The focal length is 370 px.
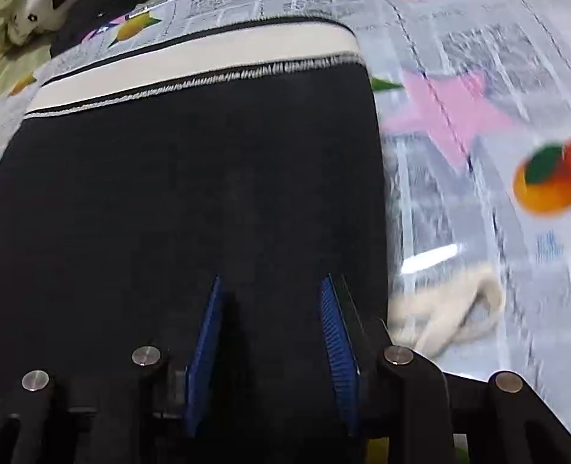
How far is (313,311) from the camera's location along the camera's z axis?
0.407 ft

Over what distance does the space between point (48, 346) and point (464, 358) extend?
0.197 metres

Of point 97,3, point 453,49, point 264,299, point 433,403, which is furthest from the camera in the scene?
point 97,3

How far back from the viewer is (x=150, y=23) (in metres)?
0.419

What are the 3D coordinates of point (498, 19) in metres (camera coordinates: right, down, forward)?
(0.185, -0.175, 0.243)

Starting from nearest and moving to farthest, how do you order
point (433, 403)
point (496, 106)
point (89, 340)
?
point (433, 403), point (89, 340), point (496, 106)

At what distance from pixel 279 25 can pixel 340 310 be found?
173 millimetres

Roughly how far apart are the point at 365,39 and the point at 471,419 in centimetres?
28.6

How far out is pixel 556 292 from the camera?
139 mm

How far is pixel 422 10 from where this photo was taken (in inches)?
10.72

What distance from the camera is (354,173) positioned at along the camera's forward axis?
5.68 inches

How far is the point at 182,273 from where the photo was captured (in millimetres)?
146

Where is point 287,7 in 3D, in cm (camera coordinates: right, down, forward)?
(0.3, -22.7, 33.1)

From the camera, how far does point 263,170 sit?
15.5cm

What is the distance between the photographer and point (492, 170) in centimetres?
18.2

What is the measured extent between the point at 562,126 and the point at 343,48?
14.7 centimetres

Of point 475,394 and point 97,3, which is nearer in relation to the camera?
point 475,394

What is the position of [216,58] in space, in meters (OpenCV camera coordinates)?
(-0.040, -0.101, 0.198)

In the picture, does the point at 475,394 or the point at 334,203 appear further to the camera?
the point at 334,203

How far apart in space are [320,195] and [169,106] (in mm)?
110

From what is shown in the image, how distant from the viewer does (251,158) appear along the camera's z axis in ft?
0.526

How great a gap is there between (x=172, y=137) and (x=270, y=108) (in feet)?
0.178

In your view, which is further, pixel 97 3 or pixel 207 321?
pixel 97 3
